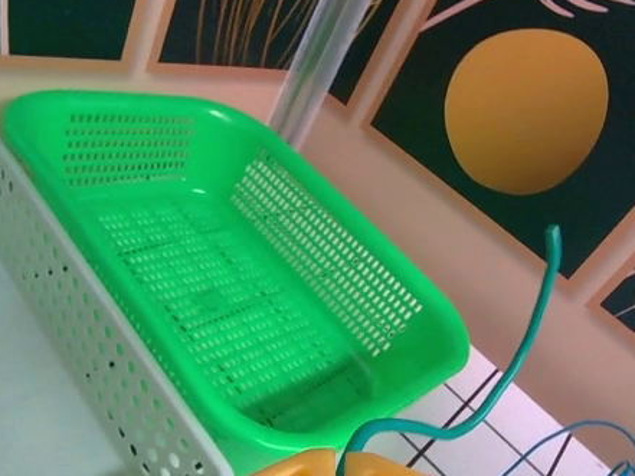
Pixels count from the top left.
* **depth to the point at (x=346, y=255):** 54.2 centimeters
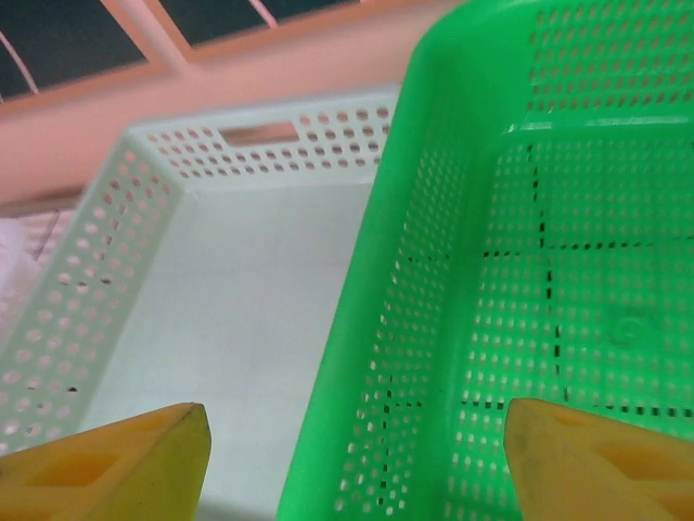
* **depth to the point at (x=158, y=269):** 38.3 centimeters
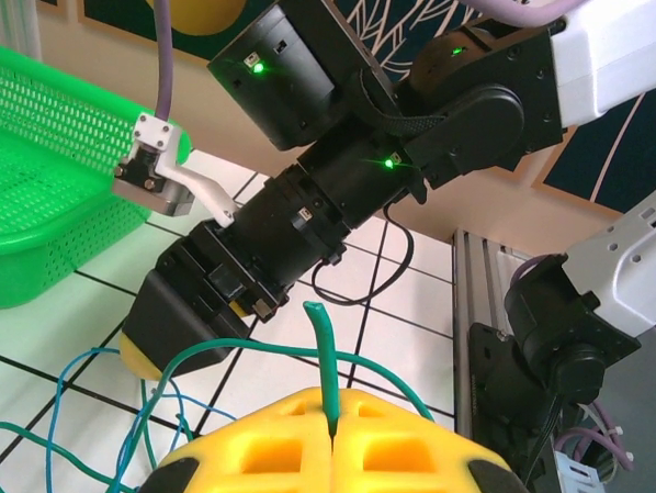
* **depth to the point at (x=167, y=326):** 22.0 centimeters
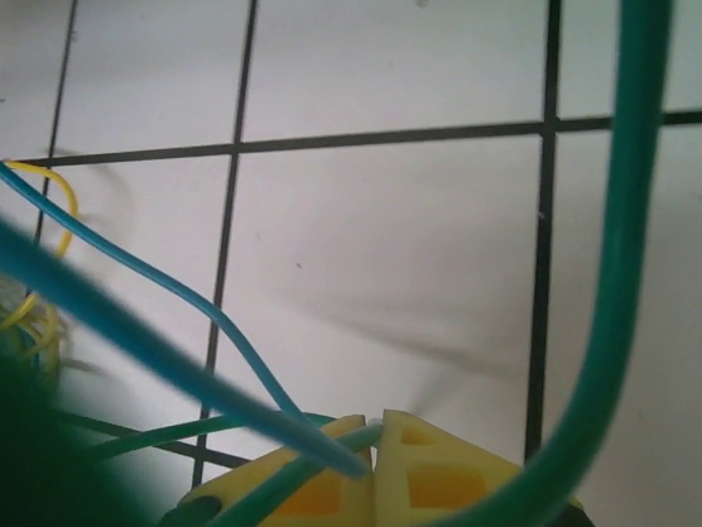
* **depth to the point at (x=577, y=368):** 11.5 centimeters
